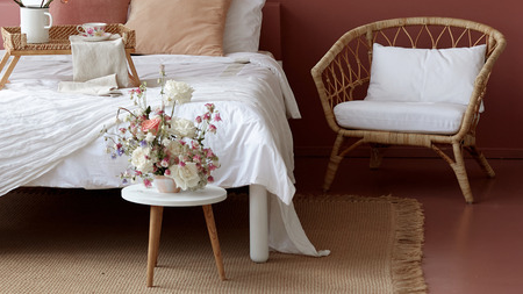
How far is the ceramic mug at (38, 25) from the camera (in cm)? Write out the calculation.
Endpoints: (36, 6), (36, 44)
True size: about 15.4 cm
Apparent size = 44 - 6 = 38 px
Focal length: about 970 px
Distance from the camera = focal length * true size / apparent size = 970 * 15.4 / 38 = 393.1 cm
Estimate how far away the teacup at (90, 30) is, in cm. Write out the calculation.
Endpoints: (77, 29), (105, 29)
True size: about 11.8 cm
Apparent size = 105 - 77 = 28 px
Distance from the camera = focal length * true size / apparent size = 970 * 11.8 / 28 = 408.8 cm
